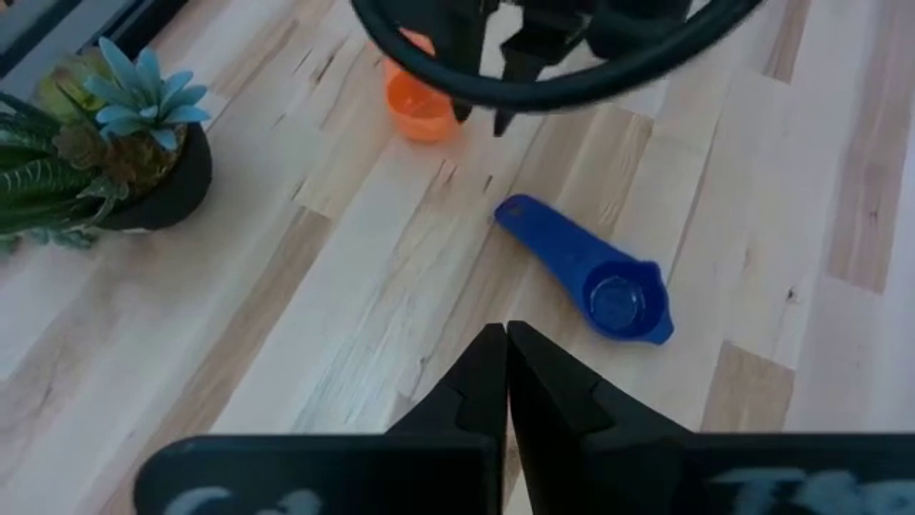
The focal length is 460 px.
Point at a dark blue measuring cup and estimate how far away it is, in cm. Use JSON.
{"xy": [615, 283], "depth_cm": 29.5}
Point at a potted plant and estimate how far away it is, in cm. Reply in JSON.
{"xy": [106, 163], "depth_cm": 23.4}
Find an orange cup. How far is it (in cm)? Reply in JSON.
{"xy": [421, 112], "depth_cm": 34.6}
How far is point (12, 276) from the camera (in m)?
0.308
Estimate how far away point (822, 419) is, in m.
0.277
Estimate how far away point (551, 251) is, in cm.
29.6
